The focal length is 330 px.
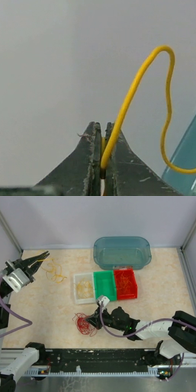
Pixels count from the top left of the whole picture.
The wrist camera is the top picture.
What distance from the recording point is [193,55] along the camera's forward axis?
933mm

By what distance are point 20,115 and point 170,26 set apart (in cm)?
47.6

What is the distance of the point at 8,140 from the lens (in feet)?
2.28

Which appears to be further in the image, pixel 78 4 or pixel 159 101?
pixel 159 101

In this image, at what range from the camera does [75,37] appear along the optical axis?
77.5 centimetres

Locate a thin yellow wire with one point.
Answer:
(166, 104)

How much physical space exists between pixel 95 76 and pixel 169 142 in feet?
0.90

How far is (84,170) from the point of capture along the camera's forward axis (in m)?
0.09

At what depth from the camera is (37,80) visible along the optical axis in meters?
0.73

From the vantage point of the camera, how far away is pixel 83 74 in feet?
2.56

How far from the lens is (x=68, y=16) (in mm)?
772

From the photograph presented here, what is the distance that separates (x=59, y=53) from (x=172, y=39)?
1.087 ft

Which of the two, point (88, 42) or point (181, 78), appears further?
point (181, 78)

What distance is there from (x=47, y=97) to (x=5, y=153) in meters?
0.15

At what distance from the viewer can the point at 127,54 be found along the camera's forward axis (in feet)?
2.74

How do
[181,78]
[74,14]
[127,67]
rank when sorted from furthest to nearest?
[181,78] → [127,67] → [74,14]

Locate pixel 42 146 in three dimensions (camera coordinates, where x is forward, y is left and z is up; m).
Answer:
(0.725, 0.122, -0.106)

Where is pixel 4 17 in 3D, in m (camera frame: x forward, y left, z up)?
(0.705, 0.200, 0.172)
